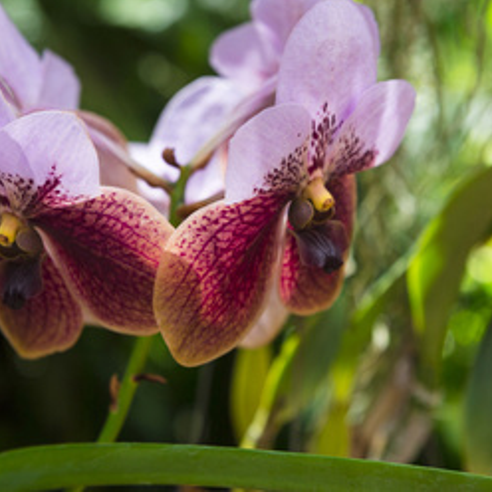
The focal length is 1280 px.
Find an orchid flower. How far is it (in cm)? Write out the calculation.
Position in the image: (286, 191)
Edge pixels: (195, 362), (373, 20)
Size in the image = sqrt((373 - 195)^2 + (362 - 20)^2) = 386 px
True size ≈ 7.7 cm
Distance = focal length * true size / size in the image = 1280 * 7.7 / 386 = 25.5 cm
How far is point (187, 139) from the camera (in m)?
0.31
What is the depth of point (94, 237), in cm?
25.3
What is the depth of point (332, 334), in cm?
35.5
